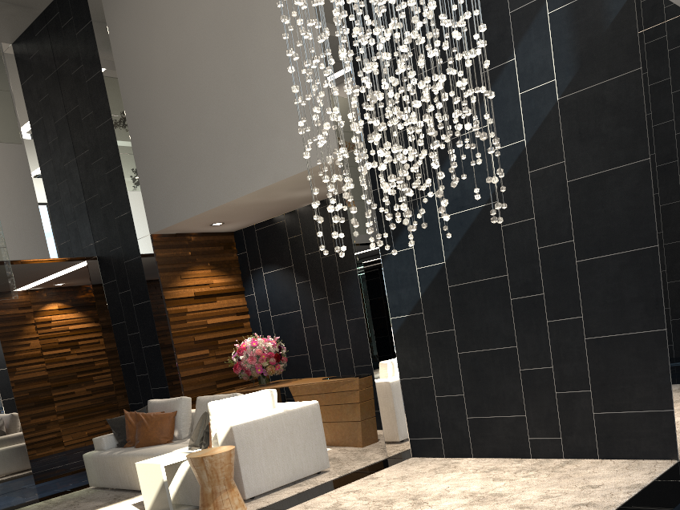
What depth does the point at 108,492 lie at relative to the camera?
689 centimetres

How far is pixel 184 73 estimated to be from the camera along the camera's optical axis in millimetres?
8107

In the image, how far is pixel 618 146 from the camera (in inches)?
196

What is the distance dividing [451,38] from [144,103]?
13.7 feet

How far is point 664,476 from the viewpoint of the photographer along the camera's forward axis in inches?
170

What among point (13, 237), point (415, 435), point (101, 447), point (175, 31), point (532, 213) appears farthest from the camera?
point (13, 237)

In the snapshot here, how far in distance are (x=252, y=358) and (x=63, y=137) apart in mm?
4010

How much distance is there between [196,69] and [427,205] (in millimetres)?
3292

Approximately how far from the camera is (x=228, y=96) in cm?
763

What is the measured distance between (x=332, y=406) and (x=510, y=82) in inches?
145

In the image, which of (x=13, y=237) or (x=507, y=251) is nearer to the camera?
(x=507, y=251)

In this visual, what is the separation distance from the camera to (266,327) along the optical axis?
9.39 metres

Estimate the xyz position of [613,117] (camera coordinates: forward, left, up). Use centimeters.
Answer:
(500, -181, 87)

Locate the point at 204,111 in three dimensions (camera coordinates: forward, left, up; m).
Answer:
(7.91, 1.43, 1.45)

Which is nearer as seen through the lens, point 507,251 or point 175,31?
point 507,251

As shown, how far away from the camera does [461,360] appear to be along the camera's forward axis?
5811mm

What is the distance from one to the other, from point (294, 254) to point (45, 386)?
561 cm

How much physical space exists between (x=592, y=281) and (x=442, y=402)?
5.42 feet

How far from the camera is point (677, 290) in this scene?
4.69 metres

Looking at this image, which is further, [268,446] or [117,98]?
[117,98]

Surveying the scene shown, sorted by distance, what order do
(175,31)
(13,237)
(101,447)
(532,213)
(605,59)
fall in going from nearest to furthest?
(605,59) → (532,213) → (101,447) → (175,31) → (13,237)

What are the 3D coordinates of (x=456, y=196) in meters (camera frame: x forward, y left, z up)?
(5.83, -0.93, 0.44)

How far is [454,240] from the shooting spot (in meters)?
5.85
